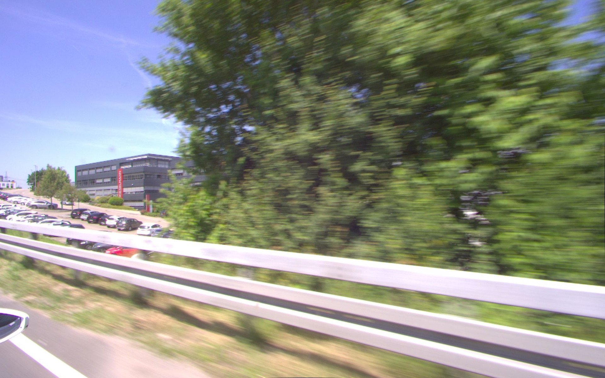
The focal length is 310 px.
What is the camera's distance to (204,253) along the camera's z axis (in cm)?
891

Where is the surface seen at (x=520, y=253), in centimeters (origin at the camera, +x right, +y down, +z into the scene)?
(331, 85, 472)

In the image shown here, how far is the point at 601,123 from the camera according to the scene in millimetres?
5536

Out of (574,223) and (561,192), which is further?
(574,223)

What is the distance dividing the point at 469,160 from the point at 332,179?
2.33 m

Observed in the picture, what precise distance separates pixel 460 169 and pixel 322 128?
8.12 feet

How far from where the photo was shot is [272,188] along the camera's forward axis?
22.2 ft

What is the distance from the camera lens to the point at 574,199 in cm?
445

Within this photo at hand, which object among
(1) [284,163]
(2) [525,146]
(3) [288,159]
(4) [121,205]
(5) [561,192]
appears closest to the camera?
(5) [561,192]

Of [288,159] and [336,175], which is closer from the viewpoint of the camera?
[336,175]

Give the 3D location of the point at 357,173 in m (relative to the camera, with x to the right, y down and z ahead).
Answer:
(1.05, -0.40, 5.91)

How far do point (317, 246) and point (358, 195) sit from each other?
123 cm

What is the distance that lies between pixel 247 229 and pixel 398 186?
380 centimetres

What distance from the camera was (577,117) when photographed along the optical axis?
5379mm

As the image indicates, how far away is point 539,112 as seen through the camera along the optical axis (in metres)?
5.11

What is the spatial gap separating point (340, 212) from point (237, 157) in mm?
4174

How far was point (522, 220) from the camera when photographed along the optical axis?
4.92m

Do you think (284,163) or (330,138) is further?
(284,163)

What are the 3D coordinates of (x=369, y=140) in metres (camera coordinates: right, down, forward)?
(1.36, -1.06, 6.33)

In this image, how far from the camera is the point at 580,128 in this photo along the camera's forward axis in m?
4.98

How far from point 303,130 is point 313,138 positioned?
24 centimetres

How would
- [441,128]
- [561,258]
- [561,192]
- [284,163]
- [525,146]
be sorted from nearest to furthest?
[561,192], [561,258], [525,146], [441,128], [284,163]

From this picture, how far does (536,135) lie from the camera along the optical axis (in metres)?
5.40
